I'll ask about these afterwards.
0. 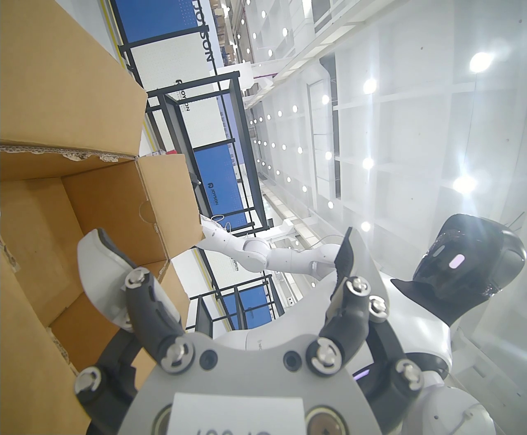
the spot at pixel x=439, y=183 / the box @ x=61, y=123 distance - 552 centimetres
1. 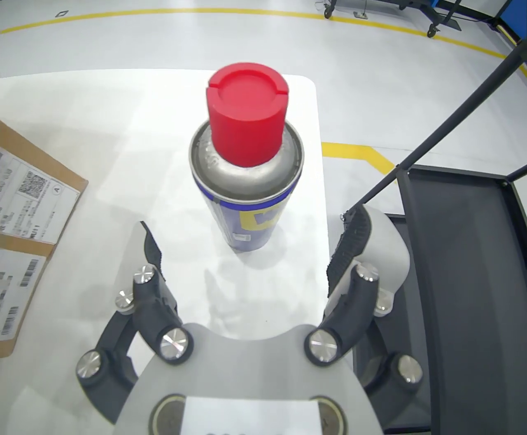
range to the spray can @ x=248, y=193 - 9 centimetres
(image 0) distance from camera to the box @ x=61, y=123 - 18 centimetres
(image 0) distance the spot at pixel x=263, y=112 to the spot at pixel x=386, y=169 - 570 centimetres
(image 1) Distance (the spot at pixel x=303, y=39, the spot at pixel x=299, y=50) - 16 centimetres
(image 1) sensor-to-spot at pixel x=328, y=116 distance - 117 centimetres
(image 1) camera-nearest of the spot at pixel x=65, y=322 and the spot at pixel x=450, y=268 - the spot at pixel x=65, y=322
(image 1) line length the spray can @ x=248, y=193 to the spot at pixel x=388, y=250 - 6 centimetres
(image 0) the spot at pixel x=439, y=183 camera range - 385 centimetres
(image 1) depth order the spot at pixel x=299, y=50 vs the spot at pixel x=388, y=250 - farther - the spot at pixel x=299, y=50
